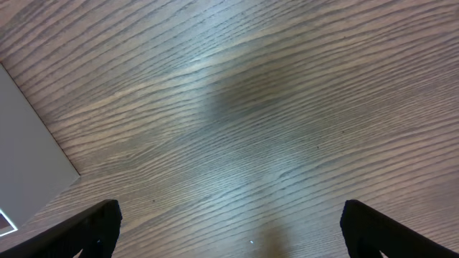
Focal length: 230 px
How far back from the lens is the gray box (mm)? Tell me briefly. 243 millimeters or so.
